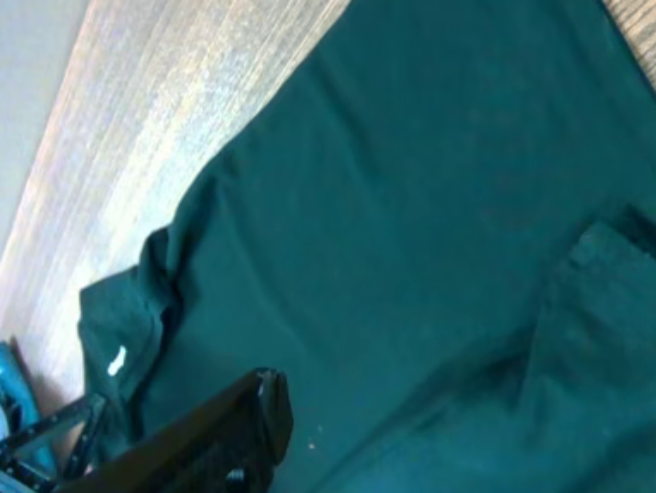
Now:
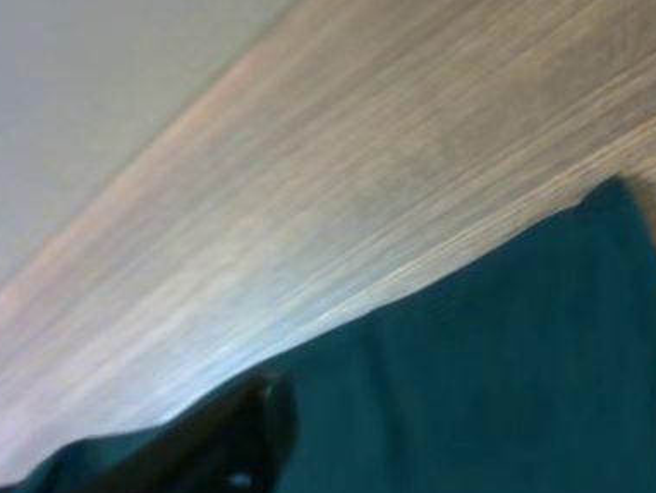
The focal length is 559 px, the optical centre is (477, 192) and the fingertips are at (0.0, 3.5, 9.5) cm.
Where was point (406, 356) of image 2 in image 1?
[351, 72]
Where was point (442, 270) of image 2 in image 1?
out of view
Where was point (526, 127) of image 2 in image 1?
out of view
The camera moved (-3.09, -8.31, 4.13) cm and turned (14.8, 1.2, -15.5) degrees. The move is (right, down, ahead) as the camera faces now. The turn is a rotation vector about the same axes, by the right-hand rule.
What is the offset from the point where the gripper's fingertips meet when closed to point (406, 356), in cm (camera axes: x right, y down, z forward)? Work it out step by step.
Match in image 1: (351, 72)
Lens distortion: small
Without the rotation = (351, 72) rotated by (-14.8, -1.2, 15.5) degrees = (359, 186)
Parallax in y = 186 − 356 = -170 px
Pixels from centre = 186 − 192 = -6 px
Depth = (focal length × move down − pixels from centre × move ahead) ÷ parallax = (559 × (-8.31) − (-6) × 4.13) ÷ (-170) = (-4645.29 − (-24.78)) ÷ (-170) = -4620.51 ÷ (-170) = 27.2 cm
Right of the camera = (x − centre x) × depth ÷ focal length = (406 − 477) × 27.2 ÷ 559 = -3.5 cm
Down from the camera = (y − centre y) × depth ÷ focal length = (356 − 192) × 27.2 ÷ 559 = 8.0 cm
From the fingertips = (right, down, depth) − fingertips = (-3.5, 8.0, 27.2) − (0.0, 3.5, 9.5) = (-3.5, 4.5, 17.7) cm
If I closed now, would that point be between the fingertips? no
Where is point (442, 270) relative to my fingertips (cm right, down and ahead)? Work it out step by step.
Match in image 1: out of view, so can't triangulate
Depth by eye ≈ 27.8 cm
Right of the camera = (x − centre x) × depth ÷ focal length = (442 − 477) × 27.8 ÷ 559 = -1.7 cm
Down from the camera = (y − centre y) × depth ÷ focal length = (270 − 192) × 27.8 ÷ 559 = 3.9 cm
From the fingertips = (right, down, depth) − fingertips = (-1.7, 3.9, 27.8) − (0.0, 3.5, 9.5) = (-1.7, 0.4, 18.3) cm
If I closed now, would that point be between the fingertips? no
